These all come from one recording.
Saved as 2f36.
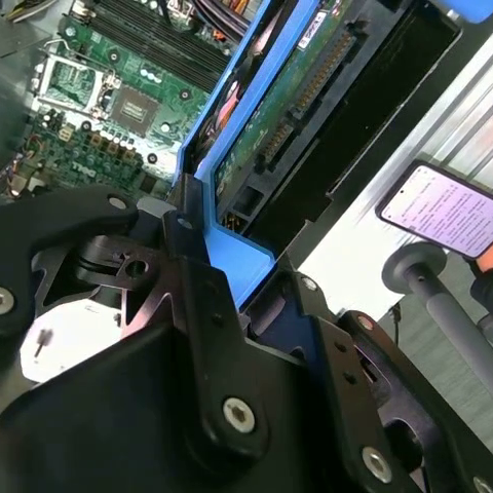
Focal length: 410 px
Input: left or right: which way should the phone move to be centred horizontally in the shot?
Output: left
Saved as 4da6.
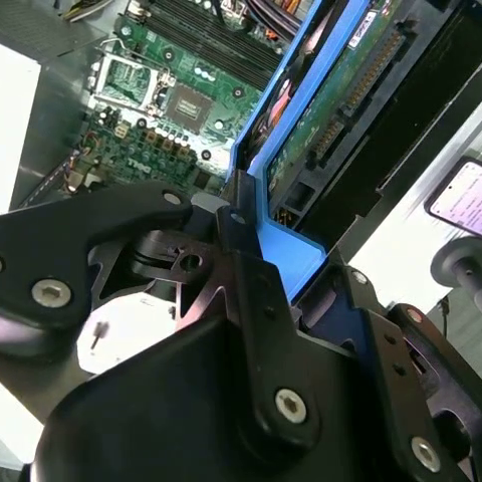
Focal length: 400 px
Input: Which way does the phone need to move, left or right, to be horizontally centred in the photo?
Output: left
